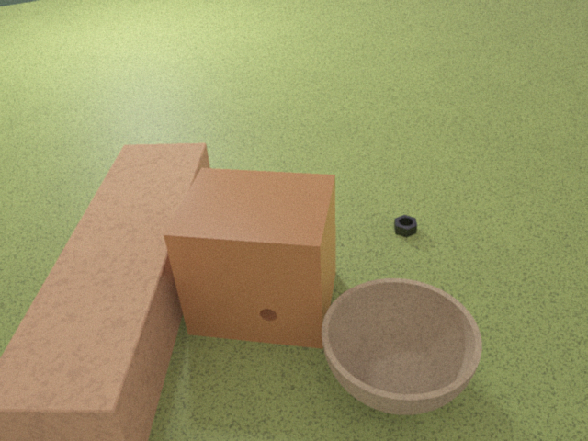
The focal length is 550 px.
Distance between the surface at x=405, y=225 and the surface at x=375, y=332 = 120 mm
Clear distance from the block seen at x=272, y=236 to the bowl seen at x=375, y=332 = 5 mm
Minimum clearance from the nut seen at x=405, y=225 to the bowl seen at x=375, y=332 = 89 mm
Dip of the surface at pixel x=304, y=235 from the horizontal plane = 0 deg
